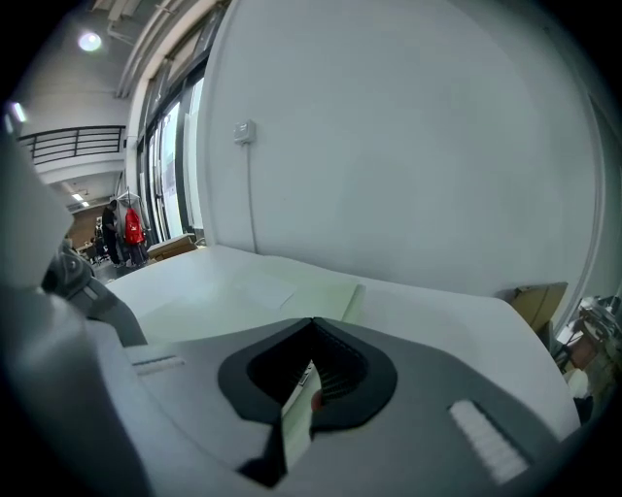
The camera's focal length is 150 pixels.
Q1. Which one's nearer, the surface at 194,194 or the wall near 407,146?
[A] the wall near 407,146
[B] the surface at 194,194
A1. [A]

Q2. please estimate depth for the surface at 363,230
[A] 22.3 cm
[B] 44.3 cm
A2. [B]

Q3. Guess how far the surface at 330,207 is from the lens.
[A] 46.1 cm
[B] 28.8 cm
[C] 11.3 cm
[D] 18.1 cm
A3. [A]

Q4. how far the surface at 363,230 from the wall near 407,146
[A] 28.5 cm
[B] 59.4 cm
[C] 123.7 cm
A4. [A]

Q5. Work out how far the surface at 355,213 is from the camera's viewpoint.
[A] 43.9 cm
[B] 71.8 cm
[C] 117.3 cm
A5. [A]

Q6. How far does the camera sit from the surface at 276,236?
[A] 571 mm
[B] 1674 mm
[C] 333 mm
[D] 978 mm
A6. [A]

